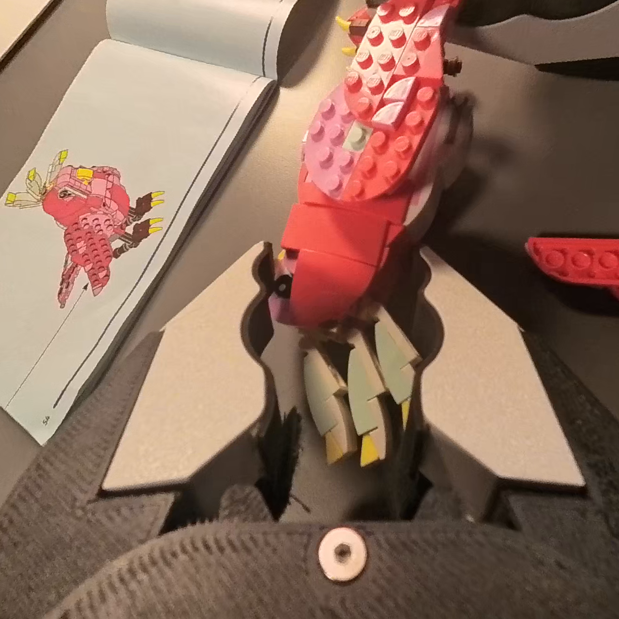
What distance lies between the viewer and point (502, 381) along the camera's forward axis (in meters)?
0.078

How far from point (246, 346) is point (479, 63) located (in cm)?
16.4

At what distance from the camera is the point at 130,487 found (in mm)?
66

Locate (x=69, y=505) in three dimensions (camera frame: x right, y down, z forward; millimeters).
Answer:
(-35, 29, 65)

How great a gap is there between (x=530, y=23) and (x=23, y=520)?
0.572ft

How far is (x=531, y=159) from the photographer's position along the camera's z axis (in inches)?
5.64

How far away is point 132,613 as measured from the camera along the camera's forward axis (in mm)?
49

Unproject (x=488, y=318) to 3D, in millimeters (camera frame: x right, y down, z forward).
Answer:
(46, 2, 94)

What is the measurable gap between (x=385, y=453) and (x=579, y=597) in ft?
0.218

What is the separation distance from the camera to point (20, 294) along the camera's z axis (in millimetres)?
212

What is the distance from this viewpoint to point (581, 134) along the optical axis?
5.46 inches

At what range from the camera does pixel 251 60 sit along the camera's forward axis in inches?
7.70

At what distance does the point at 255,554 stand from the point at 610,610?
4.3 centimetres

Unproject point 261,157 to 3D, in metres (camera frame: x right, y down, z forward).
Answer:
(-0.021, -0.074, 0.187)

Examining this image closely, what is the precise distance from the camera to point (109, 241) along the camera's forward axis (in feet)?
0.660

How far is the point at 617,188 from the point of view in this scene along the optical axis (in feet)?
0.427
